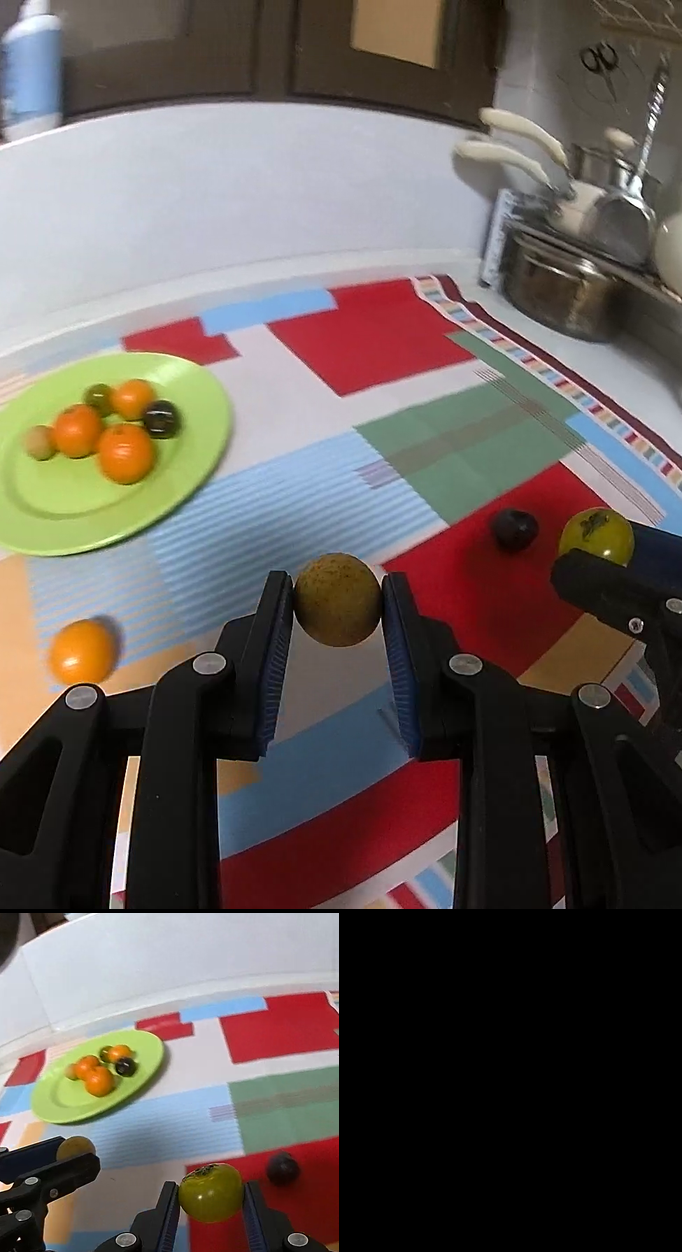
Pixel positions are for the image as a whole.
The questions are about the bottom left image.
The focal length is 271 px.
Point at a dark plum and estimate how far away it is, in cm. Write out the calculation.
Pixel: (282, 1167)
Edge pixels: (267, 1178), (296, 1161)
Size in pixels = √((296 - 267)² + (1178 - 1161)²) = 34 px
Actual size ≈ 2.7 cm
Depth = focal length · actual size / size in pixels = 271 · 2.7 / 34 = 21.5 cm
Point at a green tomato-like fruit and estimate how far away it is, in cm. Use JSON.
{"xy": [211, 1196], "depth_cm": 10.9}
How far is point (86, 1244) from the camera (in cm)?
19.7
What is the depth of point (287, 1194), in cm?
20.8
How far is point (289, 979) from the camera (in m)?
0.446
